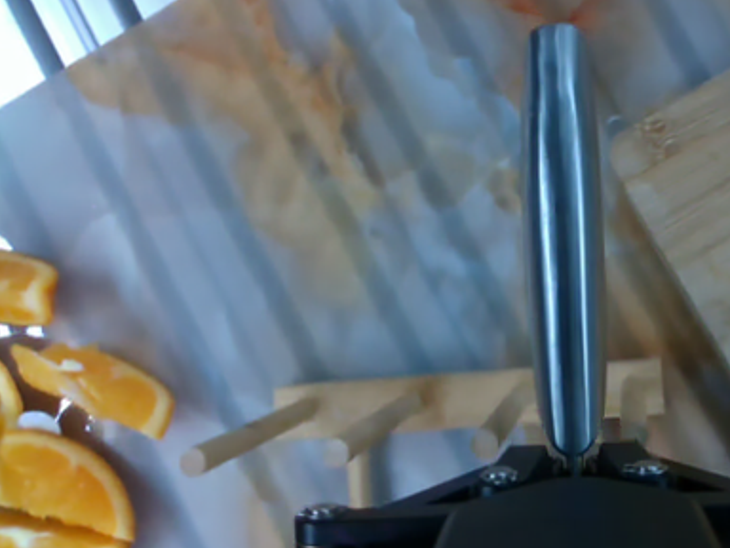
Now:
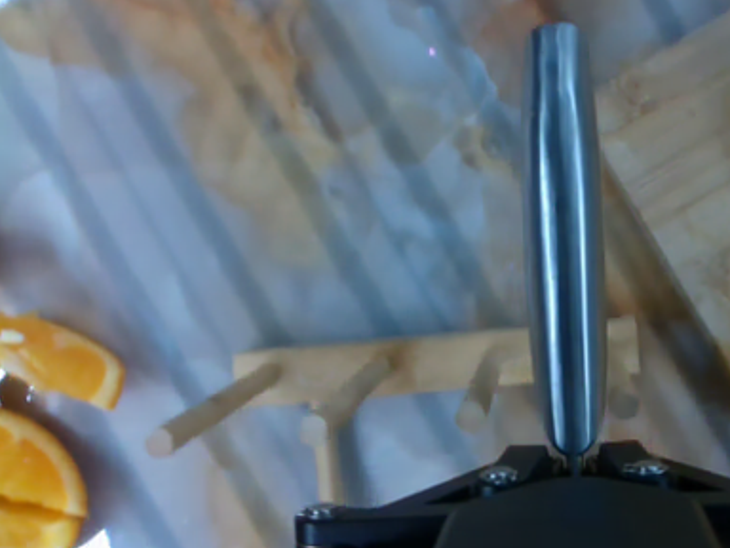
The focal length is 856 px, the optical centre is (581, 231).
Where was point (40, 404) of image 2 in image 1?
[98, 433]
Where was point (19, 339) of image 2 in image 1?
[79, 368]
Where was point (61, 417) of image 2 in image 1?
[116, 447]
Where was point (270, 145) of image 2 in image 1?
[316, 189]
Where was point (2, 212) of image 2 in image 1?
[71, 250]
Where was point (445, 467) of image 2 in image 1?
hidden
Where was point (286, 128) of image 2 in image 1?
[330, 173]
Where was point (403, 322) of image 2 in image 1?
[436, 359]
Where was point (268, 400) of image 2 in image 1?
[306, 433]
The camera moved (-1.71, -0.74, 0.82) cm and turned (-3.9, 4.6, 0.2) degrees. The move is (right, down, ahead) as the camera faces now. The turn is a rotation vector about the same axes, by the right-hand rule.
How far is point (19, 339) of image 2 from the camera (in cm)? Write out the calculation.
Match in image 1: (79, 368)
Lens distortion: small
Corrected for the turn = (79, 368) rotated by (3.9, -4.6, -0.2) degrees = (-13, 316)
Shift in x = -13 - 19 = -32 px
Pixels from centre = -13 - 581 = -594 px
Depth = (focal length * move right - pixels from centre * move ahead) / shift = (856 * (-1.71) - (-594) * 0.82) / (-32) = (-1463.76 - (-487.08)) / (-32) = -976.68 / (-32) = 30.5 cm
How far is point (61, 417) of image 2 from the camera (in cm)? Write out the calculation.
Match in image 1: (116, 447)
Lens distortion: small
Corrected for the turn = (116, 447) rotated by (3.9, -4.6, -0.2) degrees = (31, 397)
Shift in x = 31 - 61 = -30 px
Pixels from centre = 31 - 581 = -550 px
Depth = (focal length * move right - pixels from centre * move ahead) / shift = (856 * (-1.71) - (-550) * 0.82) / (-30) = (-1463.76 - (-451)) / (-30) = -1012.76 / (-30) = 33.8 cm
